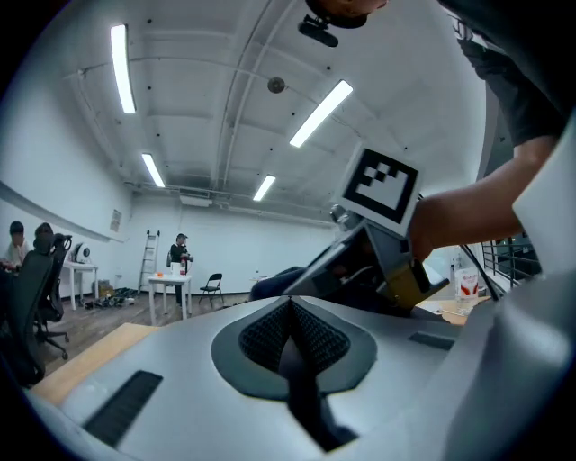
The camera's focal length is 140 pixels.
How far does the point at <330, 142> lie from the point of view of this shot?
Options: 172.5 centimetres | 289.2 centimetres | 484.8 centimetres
289.2 centimetres
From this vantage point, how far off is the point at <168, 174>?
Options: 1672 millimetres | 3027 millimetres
3027 millimetres
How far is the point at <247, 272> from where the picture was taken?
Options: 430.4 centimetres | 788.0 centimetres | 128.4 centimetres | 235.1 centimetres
430.4 centimetres
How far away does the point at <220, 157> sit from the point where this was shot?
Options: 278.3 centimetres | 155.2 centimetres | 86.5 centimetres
278.3 centimetres
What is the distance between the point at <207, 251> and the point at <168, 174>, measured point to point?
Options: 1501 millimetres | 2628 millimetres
2628 millimetres
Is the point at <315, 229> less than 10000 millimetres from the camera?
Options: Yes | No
Yes
